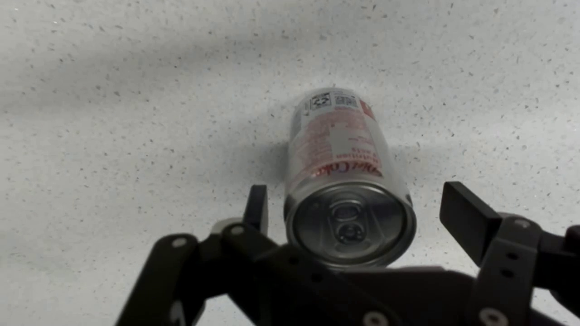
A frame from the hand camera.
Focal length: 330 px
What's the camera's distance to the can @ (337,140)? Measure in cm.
15.0 centimeters.
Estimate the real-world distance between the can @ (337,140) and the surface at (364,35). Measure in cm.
8.5 centimeters.
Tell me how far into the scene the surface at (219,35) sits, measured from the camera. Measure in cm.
20.0 centimeters.
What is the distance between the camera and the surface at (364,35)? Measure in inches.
7.8 inches.
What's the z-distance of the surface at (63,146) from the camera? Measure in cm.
24.3 centimeters.
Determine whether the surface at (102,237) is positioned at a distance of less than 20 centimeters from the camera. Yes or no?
No.
